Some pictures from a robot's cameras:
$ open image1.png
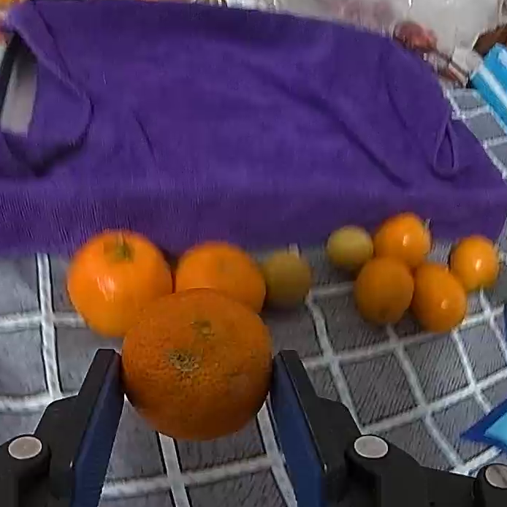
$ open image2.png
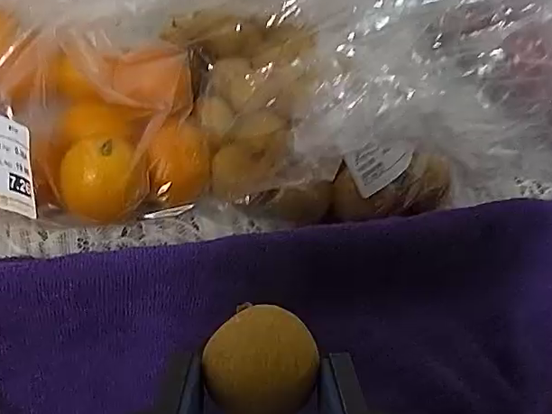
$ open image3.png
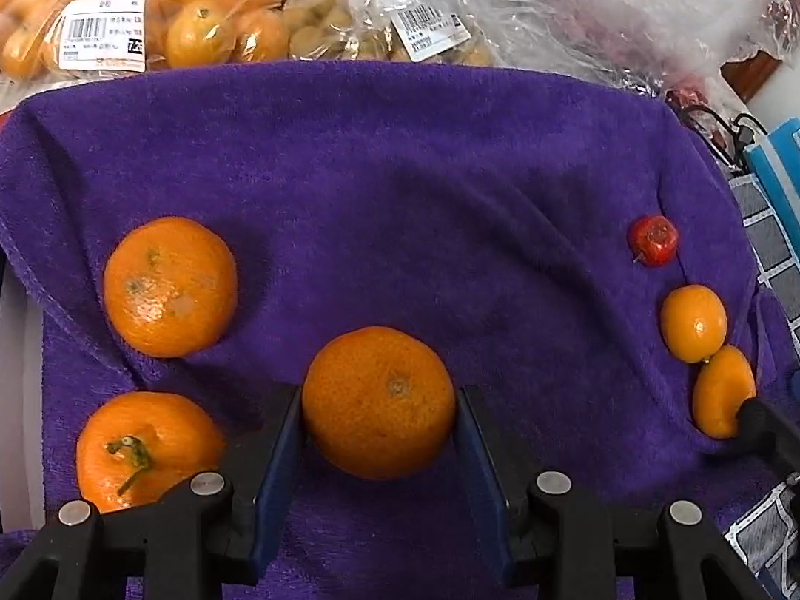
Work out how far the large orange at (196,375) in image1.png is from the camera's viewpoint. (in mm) Somewhere near 97 millimeters.
